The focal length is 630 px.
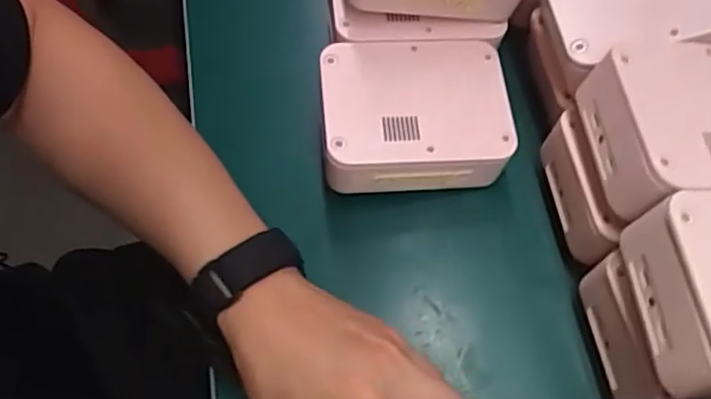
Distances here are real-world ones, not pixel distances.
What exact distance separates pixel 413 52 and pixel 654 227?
0.21 meters

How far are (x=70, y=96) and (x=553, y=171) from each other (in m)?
0.31

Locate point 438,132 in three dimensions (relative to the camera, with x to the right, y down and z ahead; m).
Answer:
(0.055, -0.044, 0.415)

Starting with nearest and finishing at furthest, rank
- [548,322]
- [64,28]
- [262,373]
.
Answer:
[262,373], [64,28], [548,322]

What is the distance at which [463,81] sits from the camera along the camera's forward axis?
0.44 meters

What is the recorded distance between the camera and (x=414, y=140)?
412 millimetres

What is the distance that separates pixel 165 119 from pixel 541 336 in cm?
28.2

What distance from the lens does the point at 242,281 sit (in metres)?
0.34

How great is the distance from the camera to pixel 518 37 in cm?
48.2

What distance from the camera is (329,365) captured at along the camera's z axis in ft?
1.05

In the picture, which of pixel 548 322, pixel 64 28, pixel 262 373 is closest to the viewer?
pixel 262 373

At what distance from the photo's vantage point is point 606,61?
366 millimetres

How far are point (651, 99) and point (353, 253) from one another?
215mm

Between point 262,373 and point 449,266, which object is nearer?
point 262,373

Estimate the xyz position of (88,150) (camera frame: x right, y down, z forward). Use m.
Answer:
(-0.158, -0.029, 0.371)

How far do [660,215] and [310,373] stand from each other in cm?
19.5

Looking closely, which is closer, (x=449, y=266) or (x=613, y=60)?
(x=613, y=60)

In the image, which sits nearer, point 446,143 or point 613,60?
point 613,60

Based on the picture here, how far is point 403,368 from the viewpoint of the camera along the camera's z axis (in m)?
0.33

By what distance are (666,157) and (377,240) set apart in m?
0.20

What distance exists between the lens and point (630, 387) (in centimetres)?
35.6

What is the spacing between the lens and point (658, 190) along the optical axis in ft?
1.07

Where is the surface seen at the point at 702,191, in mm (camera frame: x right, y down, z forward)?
(175, -4, 317)
